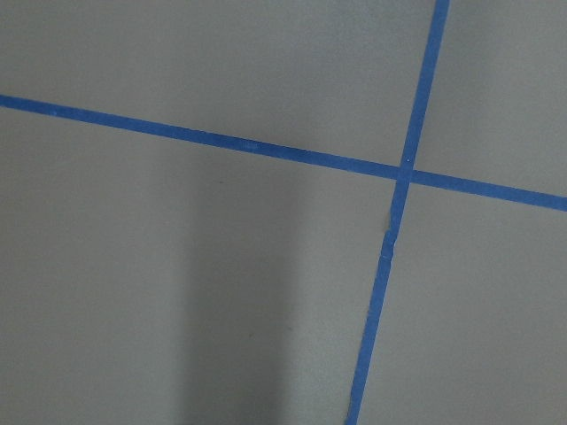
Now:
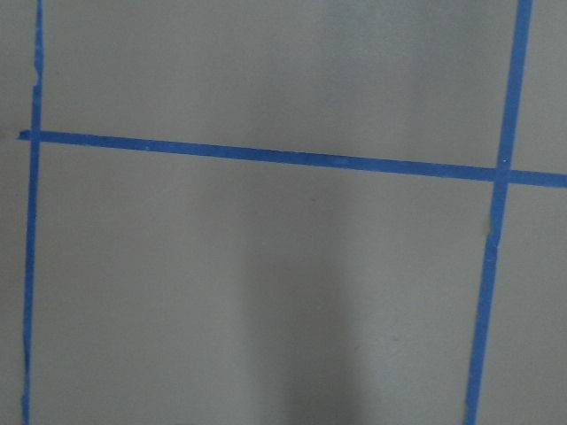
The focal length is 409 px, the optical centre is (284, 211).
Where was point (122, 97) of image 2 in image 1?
[32, 56]
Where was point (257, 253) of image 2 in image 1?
[160, 231]
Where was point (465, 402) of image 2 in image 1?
[352, 394]
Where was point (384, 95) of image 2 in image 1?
[299, 82]
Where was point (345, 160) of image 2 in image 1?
[256, 145]
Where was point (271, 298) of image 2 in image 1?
[170, 279]
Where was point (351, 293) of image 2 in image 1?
[250, 279]
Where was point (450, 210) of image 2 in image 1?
[353, 204]
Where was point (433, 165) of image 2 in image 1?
[340, 158]
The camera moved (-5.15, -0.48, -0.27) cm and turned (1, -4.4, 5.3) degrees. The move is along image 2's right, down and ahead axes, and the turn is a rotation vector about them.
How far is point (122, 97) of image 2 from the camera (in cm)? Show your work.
In image 1: (32, 56)
Lens distortion: small
Without the rotation = (32, 56) rotated by (-1, 4.4, -5.3) degrees = (63, 92)
Disparity in x = 63 - 122 = -59 px
Pixels from centre = 63 - 284 = -221 px
Depth = (focal length * move right - pixels from centre * move ahead) / disparity = (409 * (-5.15) - (-221) * (-0.27)) / (-59) = (-2106.35 - 59.67) / (-59) = -2166.02 / (-59) = 36.7 cm
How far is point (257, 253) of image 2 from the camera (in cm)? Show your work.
In image 1: (160, 231)
Lens distortion: small
Without the rotation = (160, 231) rotated by (-1, 4.4, -5.3) degrees = (196, 247)
Disparity in x = 196 - 257 = -61 px
Pixels from centre = 196 - 284 = -88 px
Depth = (focal length * move right - pixels from centre * move ahead) / disparity = (409 * (-5.15) - (-88) * (-0.27)) / (-61) = (-2106.35 - 23.76) / (-61) = -2130.11 / (-61) = 34.9 cm
